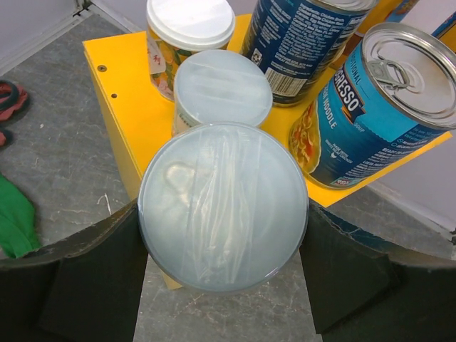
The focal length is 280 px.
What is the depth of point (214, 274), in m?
0.11
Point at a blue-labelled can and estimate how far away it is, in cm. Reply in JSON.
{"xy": [388, 101], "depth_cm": 15.9}
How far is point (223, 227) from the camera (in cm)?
11.7
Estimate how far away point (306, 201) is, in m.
0.12
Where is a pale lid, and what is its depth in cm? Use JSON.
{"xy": [221, 85], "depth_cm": 18.6}
